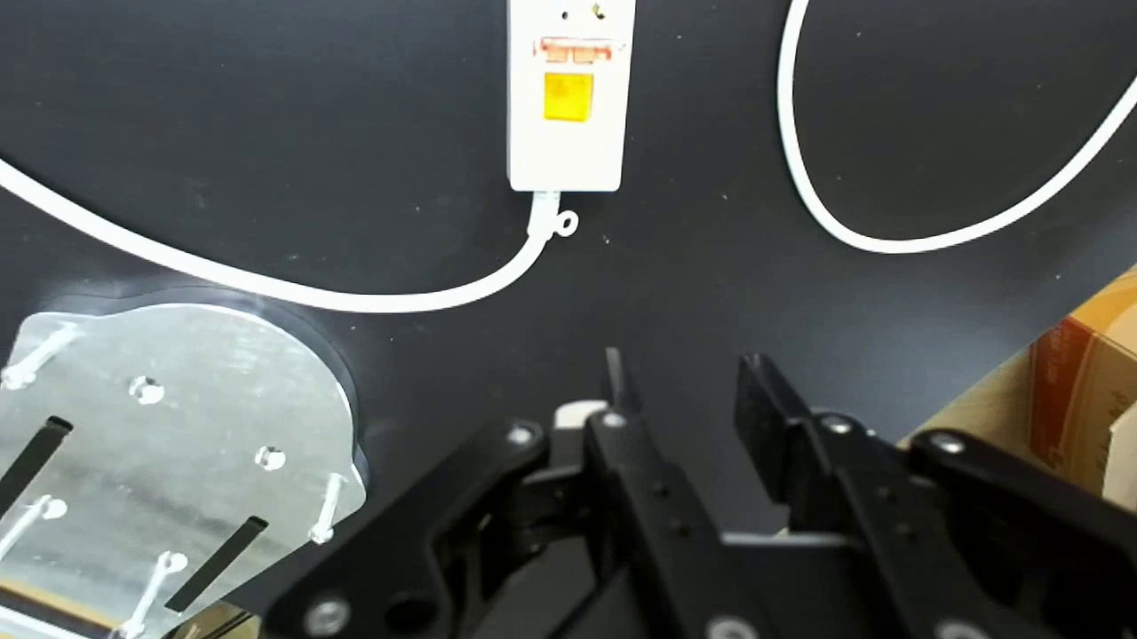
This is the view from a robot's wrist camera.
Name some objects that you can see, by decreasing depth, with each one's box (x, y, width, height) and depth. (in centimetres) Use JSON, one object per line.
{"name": "cardboard box", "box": [925, 267, 212, 243], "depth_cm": 135.8}
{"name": "white cable", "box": [0, 160, 578, 153], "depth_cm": 32.2}
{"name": "white power strip", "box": [507, 0, 128, 192], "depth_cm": 26.5}

